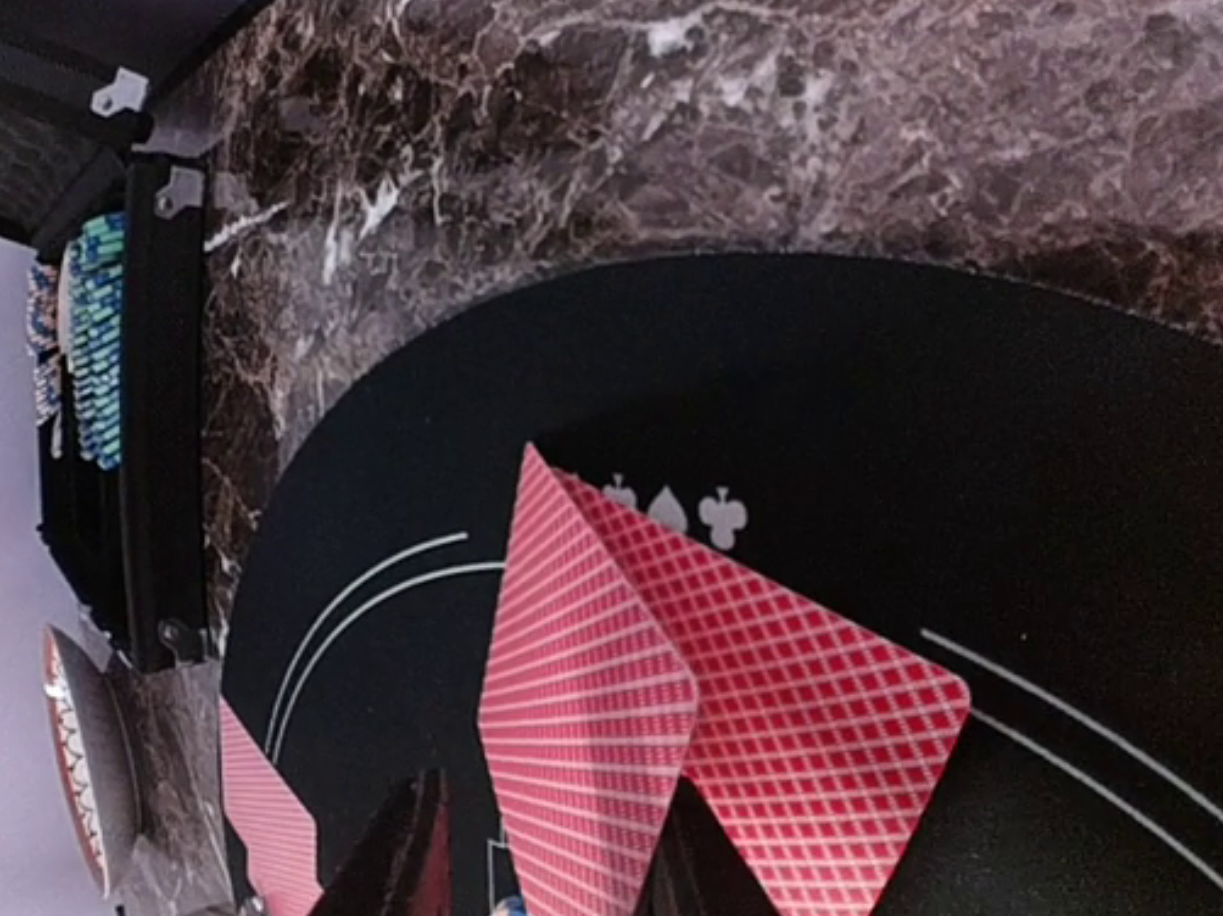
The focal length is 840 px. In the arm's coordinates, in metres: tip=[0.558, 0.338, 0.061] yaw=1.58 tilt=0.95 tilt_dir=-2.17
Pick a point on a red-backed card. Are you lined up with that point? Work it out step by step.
Red-backed card: pixel (819, 729)
Where the gripper would land, going straight down: (605, 788)
Error right in the picture: about 0.019 m
Error up in the picture: about 0.007 m
Picture right, in the arm's axes = (cos(yaw), sin(yaw)) = (cos(1.58), sin(1.58)) = (-0.009, 1.000)
Picture up, in the arm's axes = (-sin(yaw), cos(yaw)) = (-1.000, -0.009)
Move = error right * picture right + error up * picture up = 0.019 * (-0.009, 1.000) + 0.007 * (-1.000, -0.009) = (-0.007, 0.019) m
New position = tip + move = (0.558, 0.338) + (-0.007, 0.019) = (0.551, 0.357) m
Distance to move = sqrt((-0.007)^2 + 0.019^2) = 0.02025 m
Lined up (within 0.02 m)? 0.02025 >= 0.02, so no
